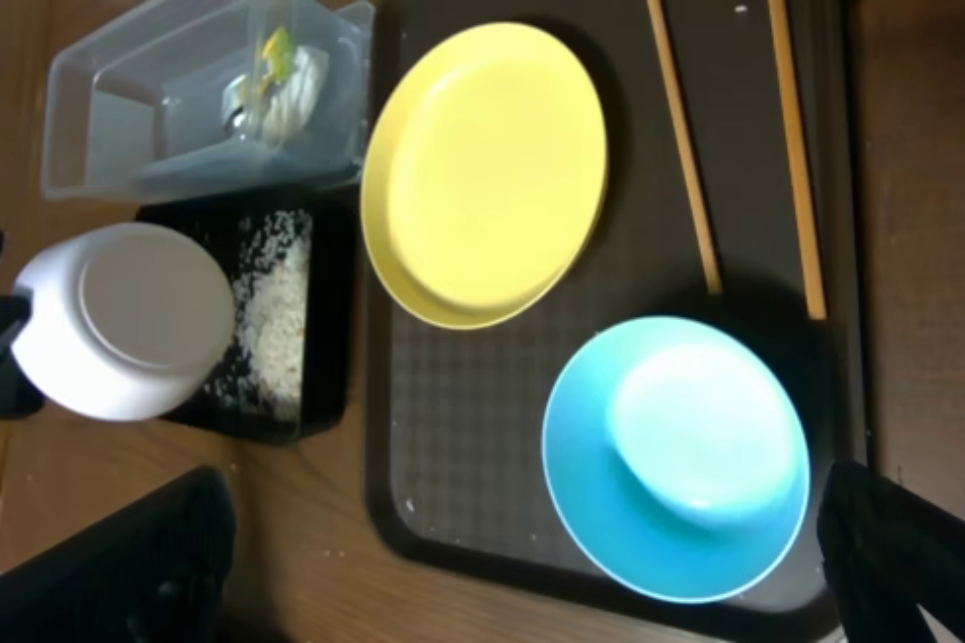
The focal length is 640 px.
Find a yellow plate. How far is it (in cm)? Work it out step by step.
Location: (486, 160)
Edges: (483, 26), (483, 326)
Size in the image = 326 - 26 = 300 px
True size ≈ 18.2 cm
Distance = focal length · true size / size in the image = 640 · 18.2 / 300 = 38.8 cm
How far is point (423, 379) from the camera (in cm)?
41.8
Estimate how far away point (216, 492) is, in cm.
9.1
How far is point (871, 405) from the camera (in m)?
0.273
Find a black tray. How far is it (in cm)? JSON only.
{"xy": [460, 505], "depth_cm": 39.1}
